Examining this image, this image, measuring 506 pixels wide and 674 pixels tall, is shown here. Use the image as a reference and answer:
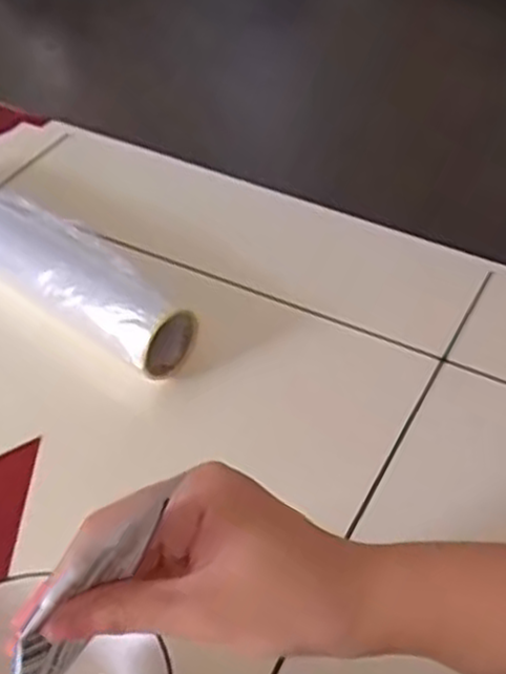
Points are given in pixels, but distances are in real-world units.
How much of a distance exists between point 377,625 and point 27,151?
0.57m

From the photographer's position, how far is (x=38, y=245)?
55.4cm

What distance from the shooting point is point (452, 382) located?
0.55 metres

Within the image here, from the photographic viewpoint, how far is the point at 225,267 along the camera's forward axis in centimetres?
61.0

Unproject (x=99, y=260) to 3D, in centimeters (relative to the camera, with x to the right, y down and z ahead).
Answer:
(-10.1, -4.8, 53.8)

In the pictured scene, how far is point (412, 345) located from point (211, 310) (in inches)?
5.92

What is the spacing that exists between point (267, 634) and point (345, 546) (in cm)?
4.7

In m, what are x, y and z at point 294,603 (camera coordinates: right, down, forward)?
(0.015, 0.095, 0.267)

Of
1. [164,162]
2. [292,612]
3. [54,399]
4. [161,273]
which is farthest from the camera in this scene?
[164,162]

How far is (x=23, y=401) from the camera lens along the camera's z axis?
51.6 cm

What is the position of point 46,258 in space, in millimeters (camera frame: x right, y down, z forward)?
(-138, -50, 546)

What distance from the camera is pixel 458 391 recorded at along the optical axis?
54.7 cm

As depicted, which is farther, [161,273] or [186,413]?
[161,273]

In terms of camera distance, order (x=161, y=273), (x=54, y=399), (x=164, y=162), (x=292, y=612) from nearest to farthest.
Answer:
(x=292, y=612) → (x=54, y=399) → (x=161, y=273) → (x=164, y=162)

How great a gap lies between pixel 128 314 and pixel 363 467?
189 millimetres

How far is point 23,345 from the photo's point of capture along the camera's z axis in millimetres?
532

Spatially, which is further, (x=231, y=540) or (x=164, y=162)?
(x=164, y=162)

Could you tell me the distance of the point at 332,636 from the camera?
270 mm

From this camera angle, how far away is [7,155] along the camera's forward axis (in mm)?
710

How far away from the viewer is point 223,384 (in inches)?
21.25

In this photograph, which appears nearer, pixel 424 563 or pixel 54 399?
pixel 424 563

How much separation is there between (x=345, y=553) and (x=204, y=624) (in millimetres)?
60

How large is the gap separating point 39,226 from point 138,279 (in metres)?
0.09
